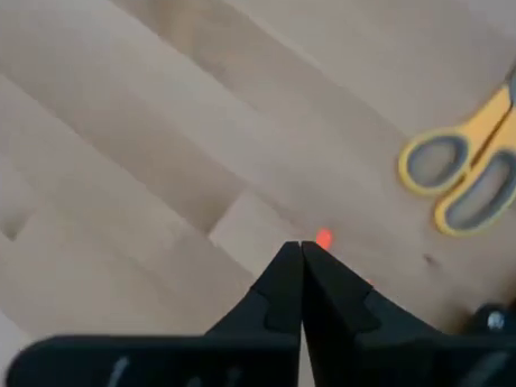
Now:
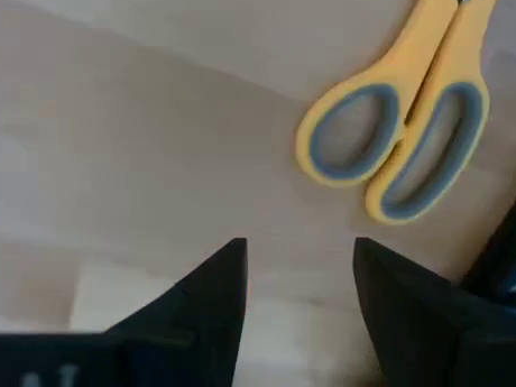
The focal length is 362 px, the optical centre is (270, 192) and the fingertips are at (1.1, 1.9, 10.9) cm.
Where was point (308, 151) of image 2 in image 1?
[406, 166]
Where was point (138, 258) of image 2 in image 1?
[277, 203]
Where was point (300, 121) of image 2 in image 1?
[404, 146]
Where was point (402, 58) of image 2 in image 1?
[473, 125]
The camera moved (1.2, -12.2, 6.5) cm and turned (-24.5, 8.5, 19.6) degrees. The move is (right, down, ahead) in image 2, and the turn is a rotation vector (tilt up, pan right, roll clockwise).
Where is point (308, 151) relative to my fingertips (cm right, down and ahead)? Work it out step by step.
Same point in image 1: (406, 166)
Lens distortion: small
With the camera's turn undone = (406, 166) rotated by (24.5, -8.5, -19.6) degrees = (317, -40)
Shift in y = -40 - 151 = -191 px
Pixels from centre = -40 - 192 = -232 px
Depth = (focal length × move down - pixels from centre × move ahead) / shift = (362 × (-12.2) - (-232) × 6.5) / (-191) = (-4416.4 - (-1508)) / (-191) = -2908.4 / (-191) = 15.2 cm
Right of the camera = (x - centre x) × depth / focal length = (308 - 270) × 15.2 / 362 = 1.6 cm
Down from the camera = (y - centre y) × depth / focal length = (151 - 192) × 15.2 / 362 = -1.7 cm
Offset = (right, down, depth) - fingertips = (1.6, -1.7, 15.2) - (1.1, 1.9, 10.9) = (0.5, -3.6, 4.3) cm
Between the fingers? no
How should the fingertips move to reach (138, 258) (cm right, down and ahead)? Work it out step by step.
Same point in image 1: (277, 203)
Lens distortion: small
With the camera's turn undone = (277, 203) rotated by (24.5, -8.5, -19.6) degrees = (197, 49)
Shift in y = 49 - 258 = -209 px
Pixels from centre = 49 - 192 = -143 px
Depth = (focal length × move down - pixels from centre × move ahead) / shift = (362 × (-12.2) - (-143) × 6.5) / (-209) = (-4416.4 - (-929.5)) / (-209) = -3486.9 / (-209) = 16.7 cm
Right of the camera = (x - centre x) × depth / focal length = (138 - 270) × 16.7 / 362 = -6.1 cm
Down from the camera = (y - centre y) × depth / focal length = (258 - 192) × 16.7 / 362 = 3.0 cm
Offset = (right, down, depth) - fingertips = (-6.1, 3.0, 16.7) - (1.1, 1.9, 10.9) = (-7.2, 1.1, 5.8) cm
Between the fingers? no
